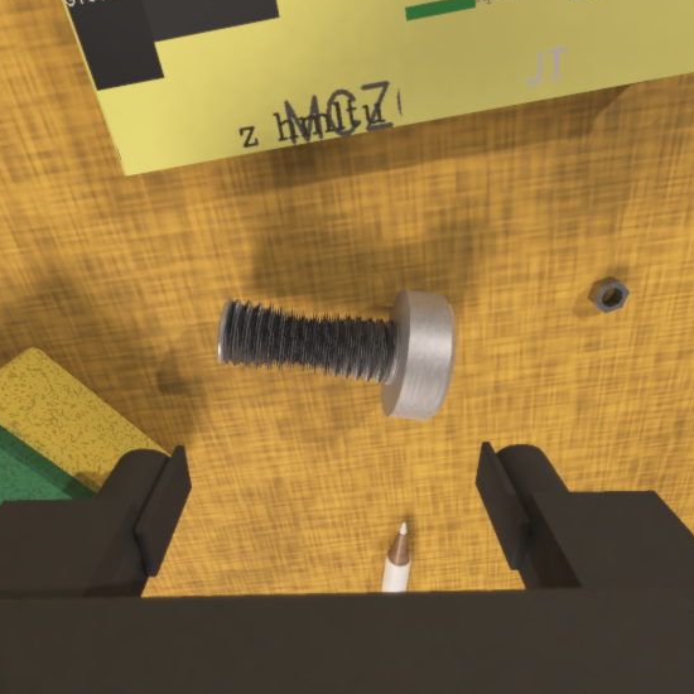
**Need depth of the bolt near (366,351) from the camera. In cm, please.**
13 cm.

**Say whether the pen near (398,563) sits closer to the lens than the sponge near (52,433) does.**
Nope.

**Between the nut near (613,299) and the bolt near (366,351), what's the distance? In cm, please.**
9 cm.

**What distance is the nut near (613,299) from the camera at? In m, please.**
0.15 m.

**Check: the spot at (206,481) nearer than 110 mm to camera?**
Nope.

